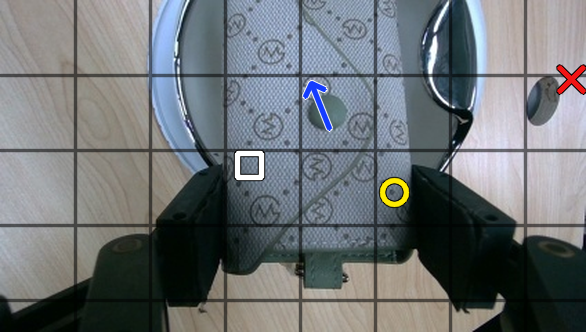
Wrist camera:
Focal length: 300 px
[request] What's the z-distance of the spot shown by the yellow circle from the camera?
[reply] 8.6cm
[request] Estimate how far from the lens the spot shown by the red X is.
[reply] 30.9cm
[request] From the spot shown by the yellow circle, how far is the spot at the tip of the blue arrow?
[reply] 3.9cm
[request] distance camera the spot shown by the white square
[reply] 8.4cm
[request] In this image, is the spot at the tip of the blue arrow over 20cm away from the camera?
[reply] No
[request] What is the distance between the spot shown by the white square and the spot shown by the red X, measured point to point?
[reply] 38.6cm
